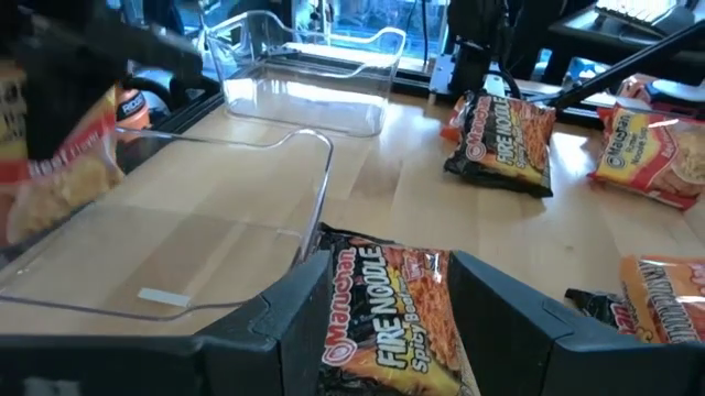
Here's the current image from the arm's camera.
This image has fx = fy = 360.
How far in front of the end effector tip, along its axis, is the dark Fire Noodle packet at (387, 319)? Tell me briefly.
I'd say 10.0 centimeters.
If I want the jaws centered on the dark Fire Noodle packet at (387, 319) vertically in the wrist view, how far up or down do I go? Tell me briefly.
Offset is 10.0 centimeters down.
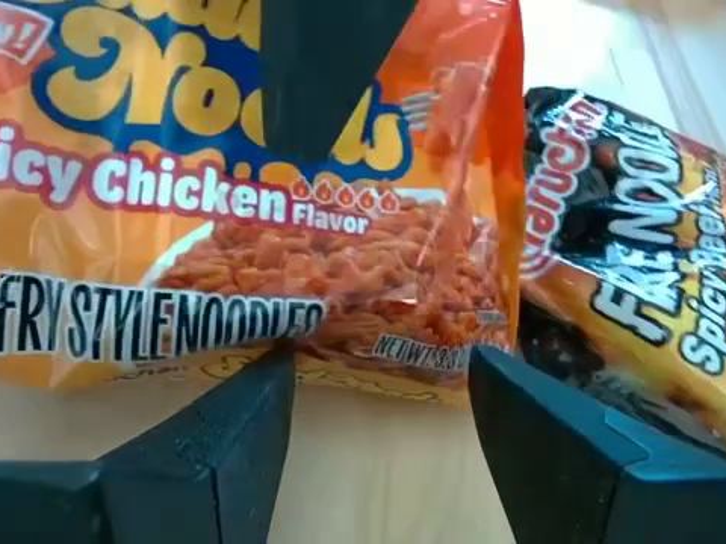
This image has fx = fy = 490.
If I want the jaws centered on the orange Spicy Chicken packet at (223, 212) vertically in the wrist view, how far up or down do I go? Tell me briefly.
Offset is 3.6 centimeters up.
